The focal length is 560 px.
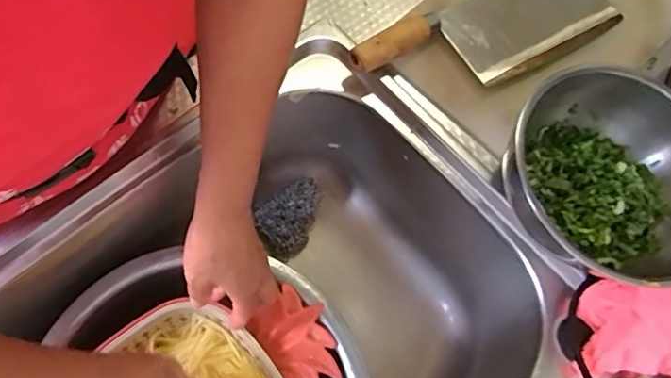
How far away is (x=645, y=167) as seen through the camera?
52.3cm

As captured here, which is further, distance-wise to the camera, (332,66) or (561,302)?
(332,66)

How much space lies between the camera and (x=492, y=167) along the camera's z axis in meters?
0.524

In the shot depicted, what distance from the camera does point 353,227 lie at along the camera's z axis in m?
0.672

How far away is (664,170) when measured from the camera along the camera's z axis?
0.517 metres

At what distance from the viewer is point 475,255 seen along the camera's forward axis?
56.8 centimetres

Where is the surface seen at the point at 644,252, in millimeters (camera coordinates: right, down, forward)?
(248, 49, 493)

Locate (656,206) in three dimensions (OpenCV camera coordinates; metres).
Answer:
(0.264, 0.013, 0.502)

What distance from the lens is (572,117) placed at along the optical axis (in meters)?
0.522

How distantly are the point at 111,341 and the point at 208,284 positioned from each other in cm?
10.4

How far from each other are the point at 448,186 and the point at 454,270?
0.129m

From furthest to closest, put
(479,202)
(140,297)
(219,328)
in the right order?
(140,297) → (219,328) → (479,202)

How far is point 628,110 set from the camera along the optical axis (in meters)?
0.511

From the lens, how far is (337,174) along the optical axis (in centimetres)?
66.3

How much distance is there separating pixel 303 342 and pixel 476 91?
0.960 feet

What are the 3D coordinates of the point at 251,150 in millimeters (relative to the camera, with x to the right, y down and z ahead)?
(-63, -29, 403)

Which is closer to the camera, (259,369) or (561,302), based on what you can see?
(561,302)

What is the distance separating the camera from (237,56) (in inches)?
13.90

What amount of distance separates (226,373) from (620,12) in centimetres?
54.3

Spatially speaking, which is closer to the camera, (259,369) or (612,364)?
(612,364)

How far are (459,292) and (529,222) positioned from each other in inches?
7.25

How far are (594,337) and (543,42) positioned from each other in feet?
0.895

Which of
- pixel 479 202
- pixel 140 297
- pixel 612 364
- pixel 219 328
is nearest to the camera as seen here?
pixel 612 364
